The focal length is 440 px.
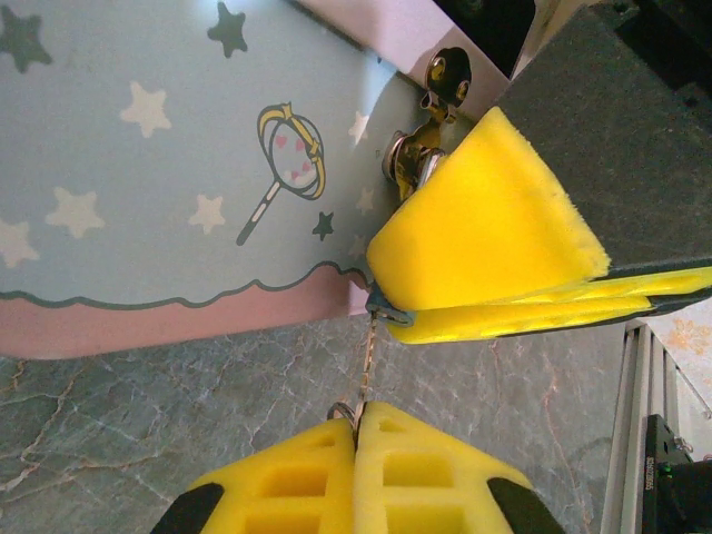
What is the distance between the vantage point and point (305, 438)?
3.10 inches

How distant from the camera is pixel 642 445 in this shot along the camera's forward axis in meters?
0.414

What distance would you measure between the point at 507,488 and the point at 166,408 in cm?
13.4

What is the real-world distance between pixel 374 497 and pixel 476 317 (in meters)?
0.045

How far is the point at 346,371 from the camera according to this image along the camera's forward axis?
0.223m

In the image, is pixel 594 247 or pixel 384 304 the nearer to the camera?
pixel 594 247

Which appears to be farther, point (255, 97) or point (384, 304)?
point (384, 304)

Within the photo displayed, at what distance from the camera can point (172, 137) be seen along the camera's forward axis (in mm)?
65

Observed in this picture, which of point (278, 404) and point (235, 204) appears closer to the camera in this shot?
point (235, 204)

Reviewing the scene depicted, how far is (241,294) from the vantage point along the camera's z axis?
0.082m

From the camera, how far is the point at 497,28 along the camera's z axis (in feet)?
0.423

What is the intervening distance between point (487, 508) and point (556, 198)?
4.9 cm

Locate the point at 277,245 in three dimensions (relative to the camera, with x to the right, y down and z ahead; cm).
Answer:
(-1.4, -0.4, 8.5)

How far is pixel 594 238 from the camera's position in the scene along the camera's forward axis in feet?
0.230

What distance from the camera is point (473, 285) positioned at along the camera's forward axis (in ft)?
0.260

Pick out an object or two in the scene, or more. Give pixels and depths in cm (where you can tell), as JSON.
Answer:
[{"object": "padlock", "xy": [385, 316], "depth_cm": 10.0}, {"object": "key", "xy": [365, 373]}]

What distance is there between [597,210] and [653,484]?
42.5cm

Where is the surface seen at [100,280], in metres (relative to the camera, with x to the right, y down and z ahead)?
(-0.036, 0.002, 0.063)
